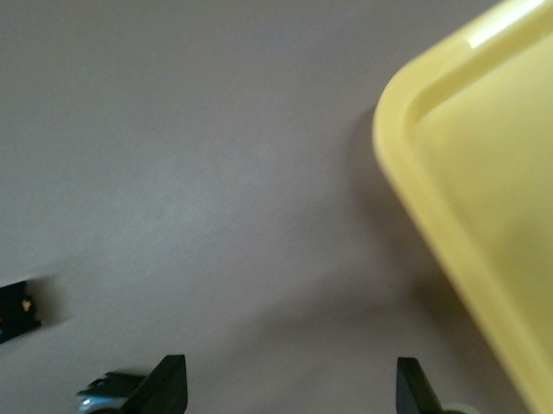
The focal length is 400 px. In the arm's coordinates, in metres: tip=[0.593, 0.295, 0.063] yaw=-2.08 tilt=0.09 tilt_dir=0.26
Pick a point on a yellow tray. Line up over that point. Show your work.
Yellow tray: at (524, 204)
Where the gripper would land: (308, 324)
Offset right in the picture ~ 0.121 m
Offset up in the picture ~ 0.068 m
Picture right, in the arm's axes = (cos(yaw), sin(yaw)) = (cos(-2.08), sin(-2.08)) = (-0.487, -0.873)
Picture up, in the arm's axes = (-sin(yaw), cos(yaw)) = (0.873, -0.487)
Move = offset right * picture right + offset up * picture up = 0.121 * (-0.487, -0.873) + 0.068 * (0.873, -0.487) = (0.000, -0.139) m
Goal = tip + move = (0.593, 0.295) + (0.000, -0.139) = (0.593, 0.156) m
Length of the move = sqrt(0.000**2 + (-0.139)**2) = 0.139 m
Lined up before the move (within 0.02 m)? 0.139 >= 0.02, so no
